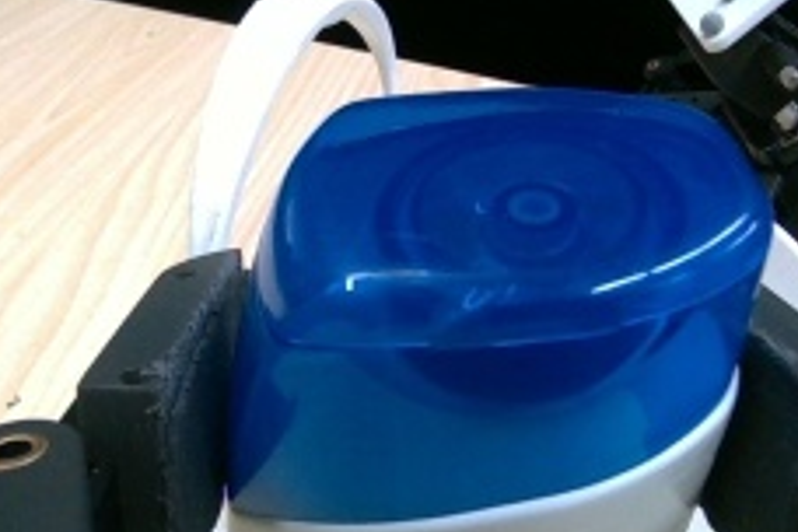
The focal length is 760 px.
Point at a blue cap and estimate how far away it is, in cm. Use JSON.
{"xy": [519, 232], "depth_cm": 6.8}
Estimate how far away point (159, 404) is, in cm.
6.9
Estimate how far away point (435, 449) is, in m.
0.069
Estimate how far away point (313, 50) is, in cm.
44.1
